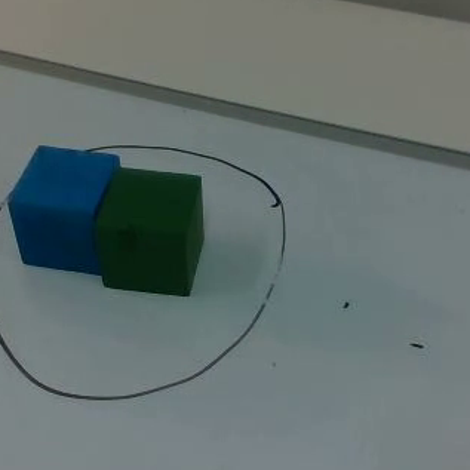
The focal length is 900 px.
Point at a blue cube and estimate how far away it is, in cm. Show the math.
Position in the image: (54, 202)
Opposite edges: (50, 268), (69, 151)
Size in pixels = √((69 - 50)² + (268 - 151)²) = 119 px
Real size ≈ 6.7 cm
Depth = focal length · real size / size in pixels = 900 · 6.7 / 119 = 50.7 cm
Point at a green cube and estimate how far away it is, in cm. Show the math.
Position in the image: (150, 221)
Opposite edges: (142, 291), (155, 172)
Size in pixels = √((155 - 142)² + (291 - 172)²) = 120 px
Real size ≈ 6.6 cm
Depth = focal length · real size / size in pixels = 900 · 6.6 / 120 = 49.5 cm
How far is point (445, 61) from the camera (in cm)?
66.7
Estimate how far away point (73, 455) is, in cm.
44.0
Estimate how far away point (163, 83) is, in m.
0.65
